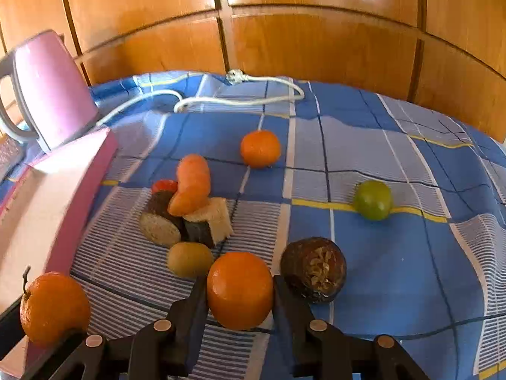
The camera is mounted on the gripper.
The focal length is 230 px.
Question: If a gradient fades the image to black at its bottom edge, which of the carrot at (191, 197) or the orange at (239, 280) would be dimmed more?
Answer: The orange

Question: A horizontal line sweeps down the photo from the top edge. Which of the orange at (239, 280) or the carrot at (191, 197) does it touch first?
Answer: The carrot

